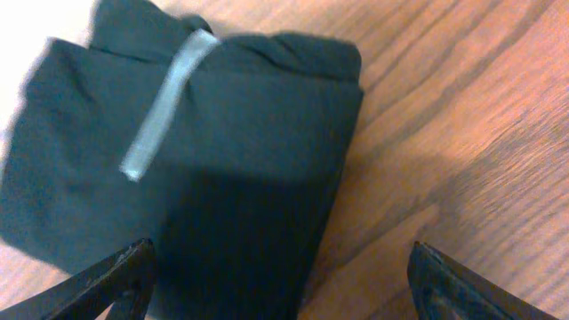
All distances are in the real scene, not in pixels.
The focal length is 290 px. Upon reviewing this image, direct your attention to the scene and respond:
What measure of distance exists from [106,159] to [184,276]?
0.06 m

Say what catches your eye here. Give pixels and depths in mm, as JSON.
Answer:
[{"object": "pale strip", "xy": [164, 110], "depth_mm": 123}]

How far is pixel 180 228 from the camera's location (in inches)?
4.36

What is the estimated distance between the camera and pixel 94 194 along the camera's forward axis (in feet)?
0.40

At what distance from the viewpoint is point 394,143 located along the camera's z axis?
0.414 feet

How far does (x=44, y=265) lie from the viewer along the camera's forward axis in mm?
170

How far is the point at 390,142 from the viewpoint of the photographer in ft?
0.42

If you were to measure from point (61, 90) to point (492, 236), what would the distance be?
19.5 centimetres

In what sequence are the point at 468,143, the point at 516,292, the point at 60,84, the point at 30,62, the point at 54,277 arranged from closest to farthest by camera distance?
the point at 516,292, the point at 468,143, the point at 60,84, the point at 54,277, the point at 30,62

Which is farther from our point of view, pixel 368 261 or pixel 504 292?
pixel 368 261

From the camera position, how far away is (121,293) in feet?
0.24

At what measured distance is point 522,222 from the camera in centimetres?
10.1

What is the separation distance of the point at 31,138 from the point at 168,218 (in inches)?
3.32

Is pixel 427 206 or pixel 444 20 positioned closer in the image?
pixel 427 206

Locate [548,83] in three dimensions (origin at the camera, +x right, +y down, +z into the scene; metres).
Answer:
(0.107, -0.030, 0.114)

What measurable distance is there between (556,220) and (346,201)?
7.2 centimetres

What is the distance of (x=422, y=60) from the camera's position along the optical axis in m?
0.14

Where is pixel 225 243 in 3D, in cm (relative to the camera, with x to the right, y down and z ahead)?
(-2.1, 3.2, 10.8)
